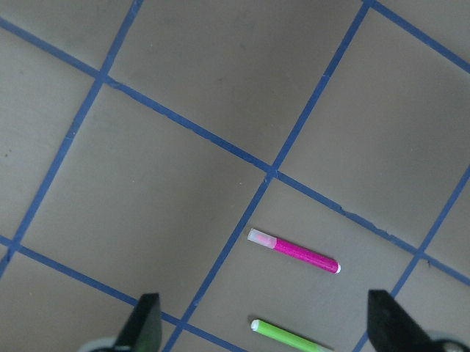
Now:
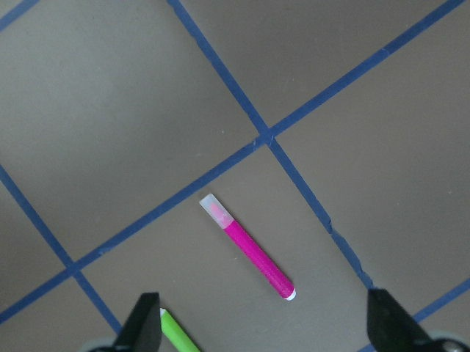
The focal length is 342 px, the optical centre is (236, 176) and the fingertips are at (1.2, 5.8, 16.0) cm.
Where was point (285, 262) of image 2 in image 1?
[324, 249]
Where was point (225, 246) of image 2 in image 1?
[279, 258]
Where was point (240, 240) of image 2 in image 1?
[287, 250]
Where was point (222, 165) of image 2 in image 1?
[251, 205]
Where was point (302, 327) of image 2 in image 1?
[354, 284]
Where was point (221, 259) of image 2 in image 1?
[280, 268]
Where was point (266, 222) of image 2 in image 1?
[299, 229]
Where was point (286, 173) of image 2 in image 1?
[297, 190]
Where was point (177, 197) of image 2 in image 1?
[230, 242]
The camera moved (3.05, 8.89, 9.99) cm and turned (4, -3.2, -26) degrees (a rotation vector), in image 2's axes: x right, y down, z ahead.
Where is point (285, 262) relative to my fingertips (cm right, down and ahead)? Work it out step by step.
Same point in image 1: (324, 249)
Lens distortion: small
Without the rotation = (324, 249) rotated by (-4, 3.2, 26) degrees = (298, 312)
Shift in y = 312 - 262 = 50 px
Pixels from centre = 312 - 176 = 136 px
Depth = (focal length · move down - pixels from centre · move ahead) / shift = (342 · 8.89 - 136 · 9.99) / 50 = (3040.38 - 1358.64) / 50 = 1681.74 / 50 = 33.6 cm
Right of the camera ≈ 4.8 cm
Down from the camera ≈ 8.6 cm
From the fingertips = (right, down, depth) - fingertips = (4.8, 8.6, 33.6) - (1.2, 5.8, 16.0) = (3.6, 2.8, 17.6) cm
Between the fingers? no
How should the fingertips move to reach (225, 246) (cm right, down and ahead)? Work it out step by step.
Same point in image 1: (279, 258)
Lens distortion: small
Without the rotation = (279, 258) rotated by (-4, 3.2, 26) degrees = (252, 299)
Shift in y = 299 - 246 = 53 px
Pixels from centre = 299 - 176 = 123 px
Depth = (focal length · move down - pixels from centre · move ahead) / shift = (342 · 8.89 - 123 · 9.99) / 53 = (3040.38 - 1228.77) / 53 = 1811.61 / 53 = 34.2 cm
Right of the camera = (x - centre x) · depth / focal length = (225 - 236) · 34.2 / 342 = -1.1 cm
Down from the camera = (y - centre y) · depth / focal length = (246 - 176) · 34.2 / 342 = 7.0 cm
From the fingertips = (right, down, depth) - fingertips = (-1.1, 7.0, 34.2) - (1.2, 5.8, 16.0) = (-2.3, 1.2, 18.2) cm
Between the fingers? no
